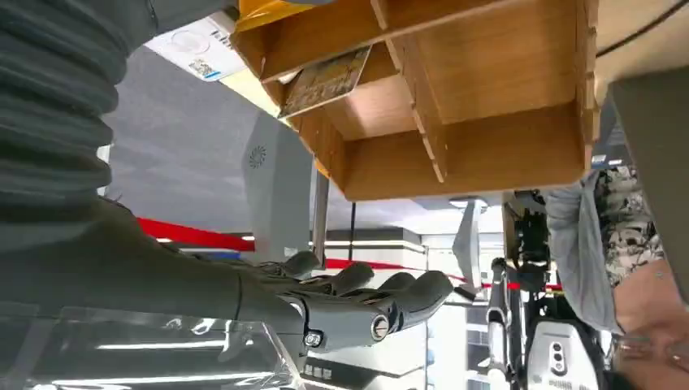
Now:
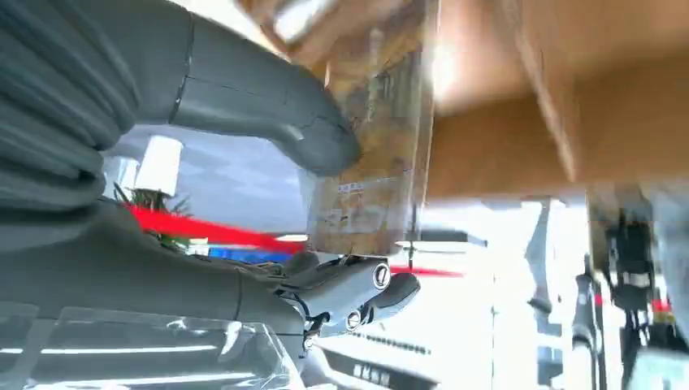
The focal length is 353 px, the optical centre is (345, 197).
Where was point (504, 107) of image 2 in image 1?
[401, 136]
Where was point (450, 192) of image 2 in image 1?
[368, 190]
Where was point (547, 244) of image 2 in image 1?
[471, 237]
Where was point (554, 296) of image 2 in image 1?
[478, 283]
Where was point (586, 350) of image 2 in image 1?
[499, 326]
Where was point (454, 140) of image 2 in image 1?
[371, 155]
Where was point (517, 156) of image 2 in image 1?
[407, 167]
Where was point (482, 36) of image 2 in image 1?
[384, 95]
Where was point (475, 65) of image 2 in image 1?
[382, 110]
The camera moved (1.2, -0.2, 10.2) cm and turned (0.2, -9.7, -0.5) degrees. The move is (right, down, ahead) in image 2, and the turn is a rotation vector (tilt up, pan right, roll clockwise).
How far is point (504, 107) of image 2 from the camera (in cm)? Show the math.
Match in image 1: (401, 136)
Lens distortion: small
With the camera's turn undone = (401, 136) rotated by (-0.2, 9.7, 0.5) degrees = (465, 135)
Shift in x = 465 - 504 = -39 px
Pixels from centre = 465 - 345 = 120 px
Depth = (focal length × move right - pixels from centre × move ahead) / shift = (353 × 1.2 - 120 × 10.2) / (-39) = (423.6 - 1224) / (-39) = -800.4 / (-39) = 20.5 cm
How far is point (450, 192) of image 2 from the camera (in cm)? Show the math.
Match in image 1: (368, 190)
Lens distortion: small
With the camera's turn undone = (368, 190) rotated by (-0.2, 9.7, 0.5) degrees = (429, 192)
Shift in x = 429 - 450 = -21 px
Pixels from centre = 429 - 345 = 84 px
Depth = (focal length × move right - pixels from centre × move ahead) / shift = (353 × 1.2 - 84 × 10.2) / (-21) = (423.6 - 856.8) / (-21) = -433.2 / (-21) = 20.6 cm
